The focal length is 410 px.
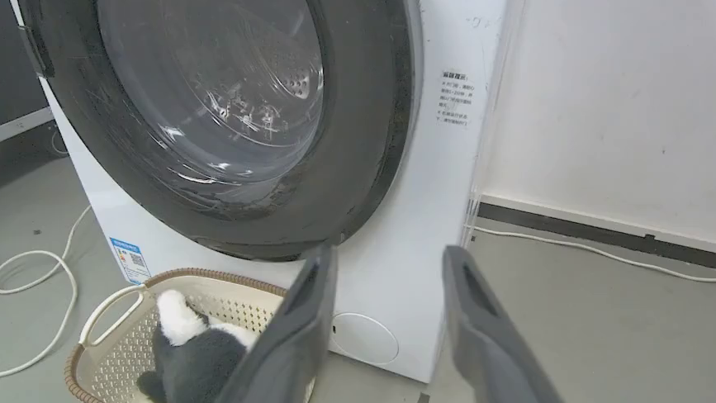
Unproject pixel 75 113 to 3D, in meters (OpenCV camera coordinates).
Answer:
(-0.364, -0.113, 0.544)

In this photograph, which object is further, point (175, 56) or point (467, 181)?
point (175, 56)

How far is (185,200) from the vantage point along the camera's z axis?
0.533m

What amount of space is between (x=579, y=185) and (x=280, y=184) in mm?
720

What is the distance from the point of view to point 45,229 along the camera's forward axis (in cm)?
99.8

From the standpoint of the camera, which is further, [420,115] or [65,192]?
[65,192]

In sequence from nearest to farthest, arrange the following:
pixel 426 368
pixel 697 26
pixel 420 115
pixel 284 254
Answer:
pixel 420 115 → pixel 284 254 → pixel 426 368 → pixel 697 26

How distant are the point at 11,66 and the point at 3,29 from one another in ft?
0.294

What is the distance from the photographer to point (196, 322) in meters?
0.583

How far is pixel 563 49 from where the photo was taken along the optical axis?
0.781 m

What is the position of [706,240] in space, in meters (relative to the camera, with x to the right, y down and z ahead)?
(0.770, 0.084, 0.834)

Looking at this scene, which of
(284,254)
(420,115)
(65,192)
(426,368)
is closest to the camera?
(420,115)

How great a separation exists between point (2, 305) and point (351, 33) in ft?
2.884

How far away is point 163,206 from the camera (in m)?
0.553

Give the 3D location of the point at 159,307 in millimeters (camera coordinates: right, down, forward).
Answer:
(-291, 156, 598)

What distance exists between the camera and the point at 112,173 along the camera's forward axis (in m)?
0.567

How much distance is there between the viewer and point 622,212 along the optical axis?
2.901ft

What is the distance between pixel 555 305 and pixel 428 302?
416 millimetres

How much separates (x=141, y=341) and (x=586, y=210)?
931 mm

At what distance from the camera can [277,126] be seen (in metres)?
0.516

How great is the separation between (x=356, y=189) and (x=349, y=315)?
24.2 cm

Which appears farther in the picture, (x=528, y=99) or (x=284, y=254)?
(x=528, y=99)

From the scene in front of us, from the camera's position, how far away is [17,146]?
1361 millimetres
